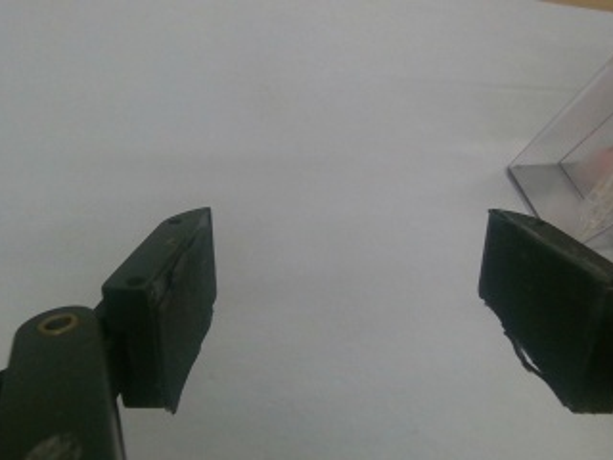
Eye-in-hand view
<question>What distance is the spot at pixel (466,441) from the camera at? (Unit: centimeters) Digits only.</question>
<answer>14.7</answer>
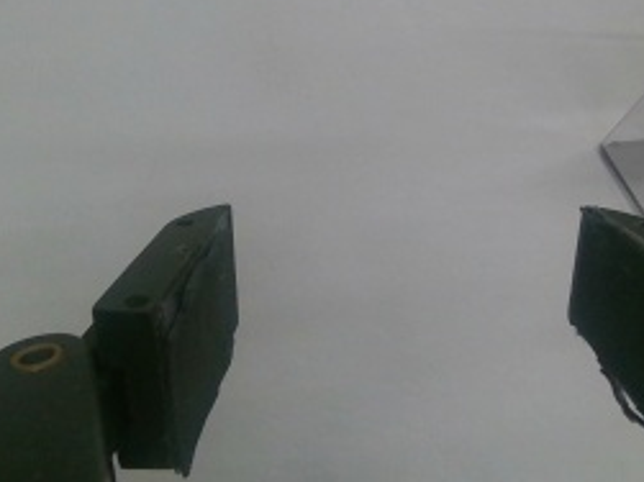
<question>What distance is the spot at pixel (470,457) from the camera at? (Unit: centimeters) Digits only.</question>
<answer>14.9</answer>
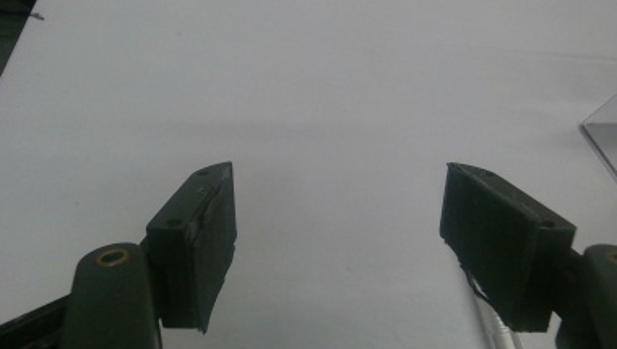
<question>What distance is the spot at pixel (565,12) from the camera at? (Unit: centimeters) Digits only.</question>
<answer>32.5</answer>
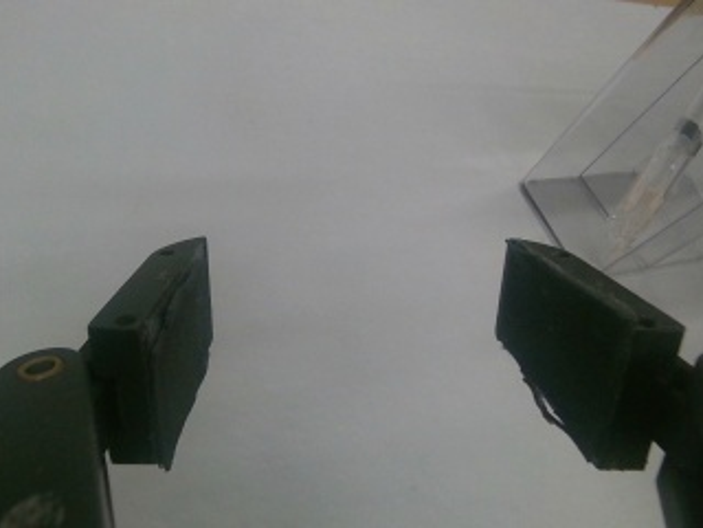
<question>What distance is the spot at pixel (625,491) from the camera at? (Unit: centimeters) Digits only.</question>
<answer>17.0</answer>
